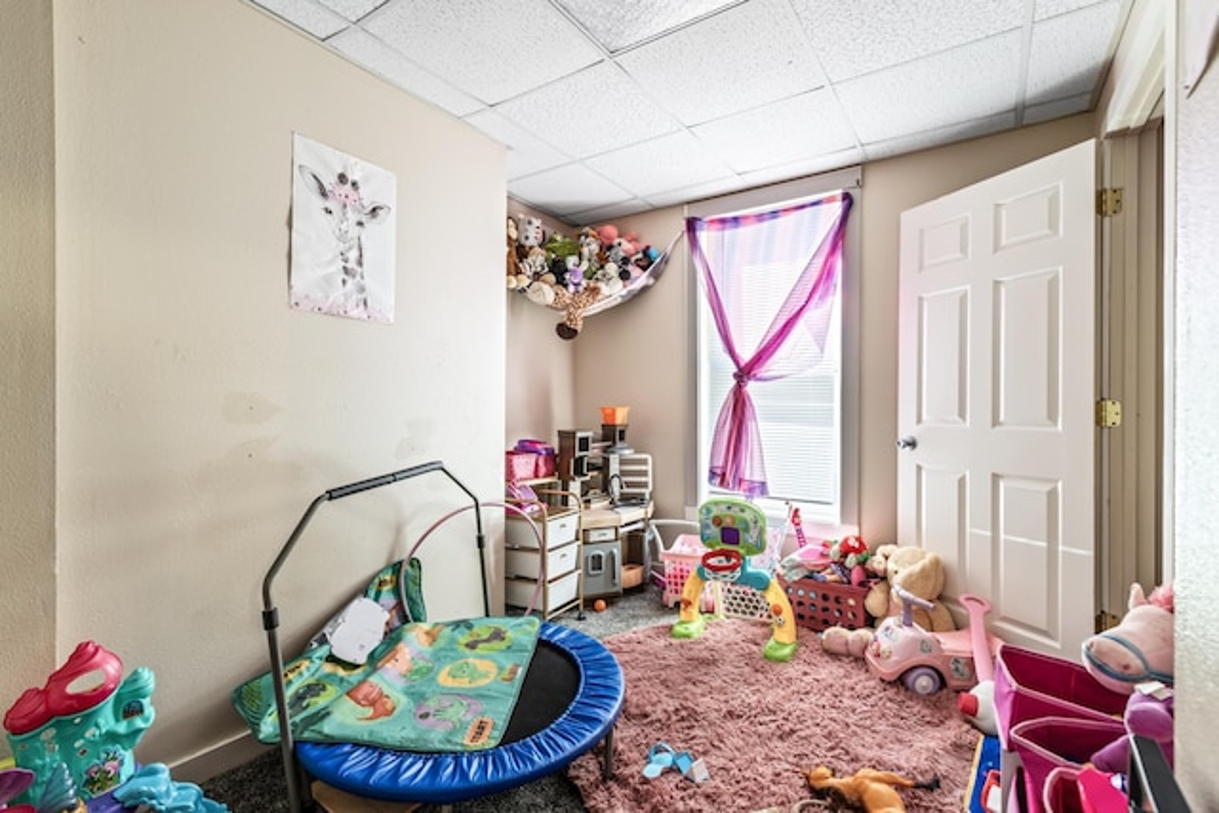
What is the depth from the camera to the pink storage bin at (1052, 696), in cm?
139.4
